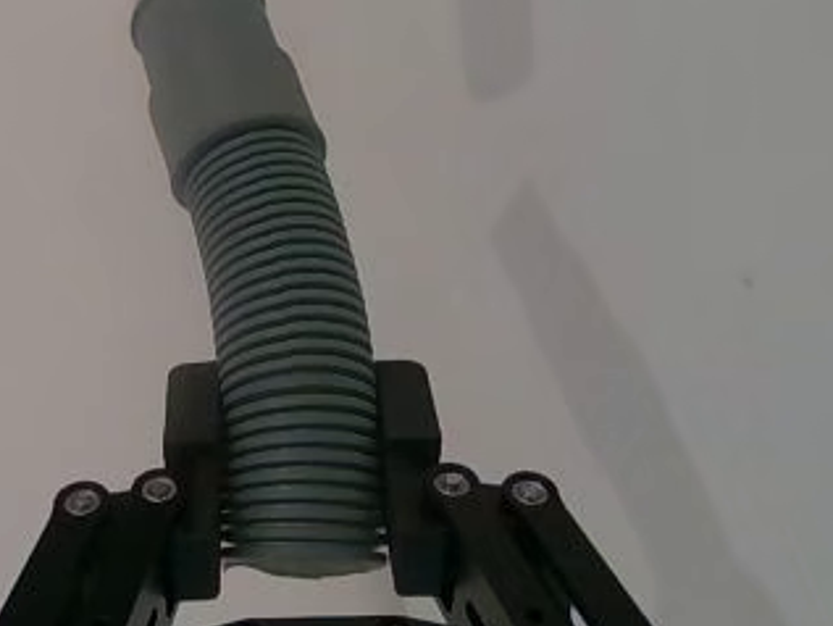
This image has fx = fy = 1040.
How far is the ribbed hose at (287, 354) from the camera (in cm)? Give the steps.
Real span ≈ 7.2 cm
Opposite edges: (260, 129), (315, 575)
Span in the image = √((315 - 260)² + (575 - 129)²) = 449 px
Depth = focal length × real span / span in the image = 1040 × 7.2 / 449 = 16.7 cm
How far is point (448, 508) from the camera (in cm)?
14.6
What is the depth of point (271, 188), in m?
0.171
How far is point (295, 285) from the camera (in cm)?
16.5
